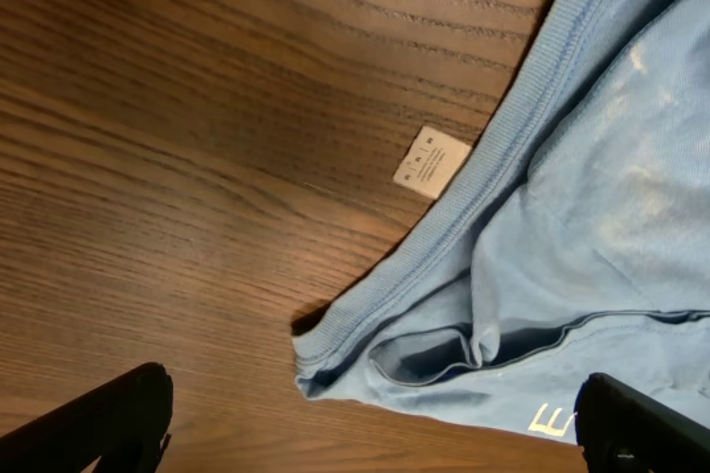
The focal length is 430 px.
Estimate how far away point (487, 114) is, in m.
0.167
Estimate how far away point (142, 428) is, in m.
0.085
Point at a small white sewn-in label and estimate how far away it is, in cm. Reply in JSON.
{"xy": [433, 161], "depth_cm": 17.5}
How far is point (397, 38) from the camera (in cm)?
14.8
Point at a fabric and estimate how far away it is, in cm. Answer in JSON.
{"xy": [596, 259], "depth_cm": 20.2}
